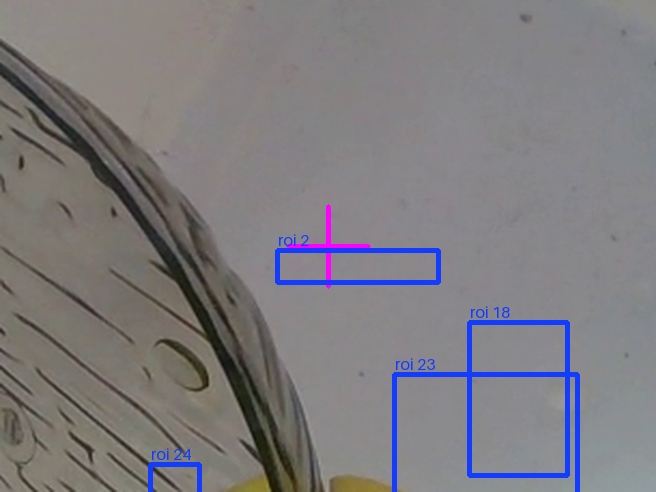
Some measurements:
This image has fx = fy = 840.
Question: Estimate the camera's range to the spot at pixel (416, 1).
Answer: roughly 23.4 centimeters

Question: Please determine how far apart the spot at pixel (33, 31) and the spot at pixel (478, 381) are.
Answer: roughly 18.8 centimeters

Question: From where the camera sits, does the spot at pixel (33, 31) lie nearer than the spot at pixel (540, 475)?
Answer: no

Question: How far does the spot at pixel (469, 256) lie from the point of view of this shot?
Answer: roughly 23.7 centimeters

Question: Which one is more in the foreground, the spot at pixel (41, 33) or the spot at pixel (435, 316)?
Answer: the spot at pixel (435, 316)

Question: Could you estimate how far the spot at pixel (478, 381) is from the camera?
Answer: roughly 23.9 centimeters

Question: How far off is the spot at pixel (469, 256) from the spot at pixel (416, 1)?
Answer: roughly 7.4 centimeters

